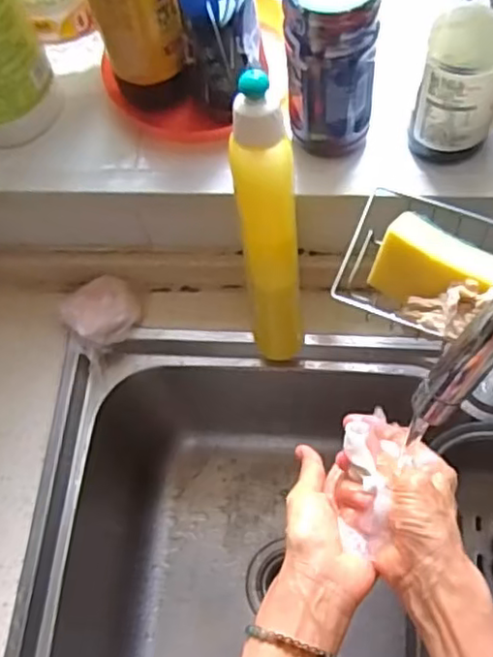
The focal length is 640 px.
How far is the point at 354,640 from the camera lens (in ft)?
2.277

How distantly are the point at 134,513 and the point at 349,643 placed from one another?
0.980 feet

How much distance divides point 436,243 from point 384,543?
226mm

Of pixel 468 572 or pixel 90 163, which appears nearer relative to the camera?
pixel 468 572

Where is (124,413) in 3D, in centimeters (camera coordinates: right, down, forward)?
(-14.2, 10.4, 75.3)

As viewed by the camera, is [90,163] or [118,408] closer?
[90,163]

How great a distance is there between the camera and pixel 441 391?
12.40 inches

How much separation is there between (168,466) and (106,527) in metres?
0.112

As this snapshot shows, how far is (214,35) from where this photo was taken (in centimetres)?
53.5

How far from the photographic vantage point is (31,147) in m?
0.638

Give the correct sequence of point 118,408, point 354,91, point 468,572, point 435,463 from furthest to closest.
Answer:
1. point 118,408
2. point 354,91
3. point 435,463
4. point 468,572

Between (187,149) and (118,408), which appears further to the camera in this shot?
(118,408)

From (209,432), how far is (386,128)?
42.0cm

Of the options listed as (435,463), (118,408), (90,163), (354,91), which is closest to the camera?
(435,463)

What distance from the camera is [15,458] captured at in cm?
61.9

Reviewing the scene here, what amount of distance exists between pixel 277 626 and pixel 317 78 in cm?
39.6

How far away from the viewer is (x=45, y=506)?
0.588 metres

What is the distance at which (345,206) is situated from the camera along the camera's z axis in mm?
614

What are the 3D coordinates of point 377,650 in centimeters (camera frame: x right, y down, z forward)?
(15.2, 37.5, 68.5)

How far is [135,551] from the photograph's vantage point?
0.740m

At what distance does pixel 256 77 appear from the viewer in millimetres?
456

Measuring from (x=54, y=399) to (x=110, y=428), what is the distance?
115 millimetres

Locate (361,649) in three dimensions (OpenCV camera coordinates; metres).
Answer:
(0.134, 0.374, 0.687)
